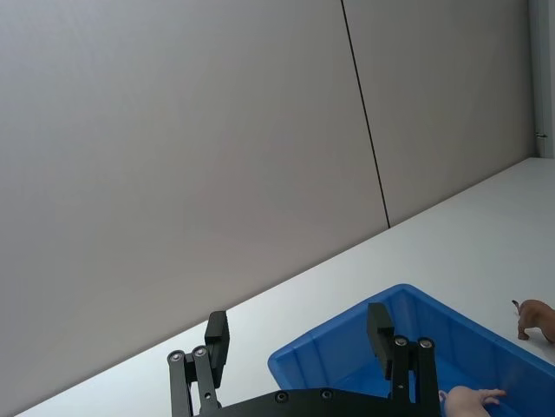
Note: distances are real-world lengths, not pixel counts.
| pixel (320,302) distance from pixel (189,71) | 38.7 cm |
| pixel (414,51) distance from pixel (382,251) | 37.0 cm |
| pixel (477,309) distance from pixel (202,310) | 39.6 cm |
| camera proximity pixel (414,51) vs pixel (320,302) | Pixel (320,302) |
